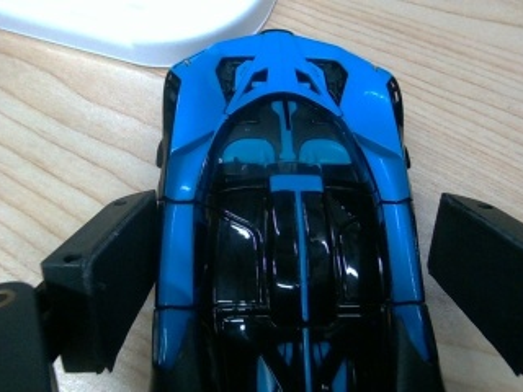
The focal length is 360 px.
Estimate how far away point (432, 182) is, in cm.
11.7
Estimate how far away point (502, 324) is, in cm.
6.7
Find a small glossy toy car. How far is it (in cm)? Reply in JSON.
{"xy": [291, 314], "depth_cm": 6.9}
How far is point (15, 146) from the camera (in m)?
0.115
